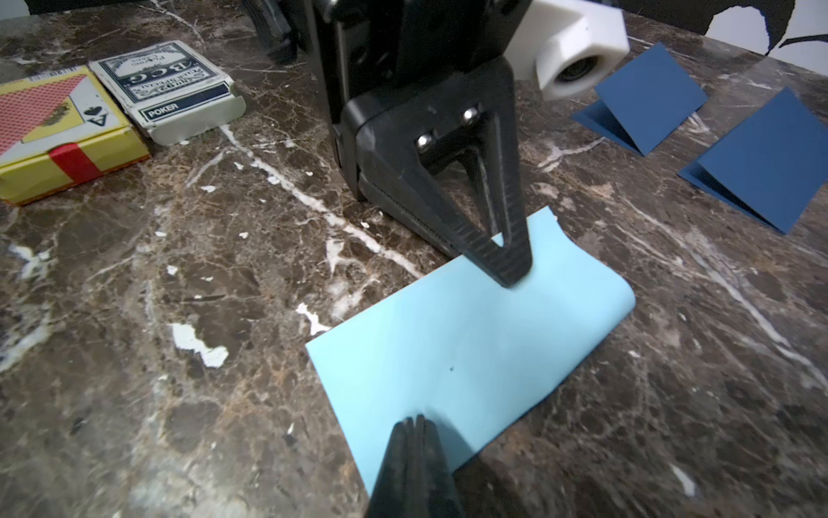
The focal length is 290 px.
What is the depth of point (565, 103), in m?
0.239
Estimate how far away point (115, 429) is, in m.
0.101
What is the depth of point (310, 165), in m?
0.185
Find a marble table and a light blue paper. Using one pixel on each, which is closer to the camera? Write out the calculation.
Marble table: at (224, 269), depth ≈ 13.9 cm
Light blue paper: at (470, 341), depth ≈ 10.8 cm
Compare the depths: 10.8 < 13.9
Closer: light blue paper
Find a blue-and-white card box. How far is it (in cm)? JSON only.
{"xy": [165, 90], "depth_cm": 19.3}
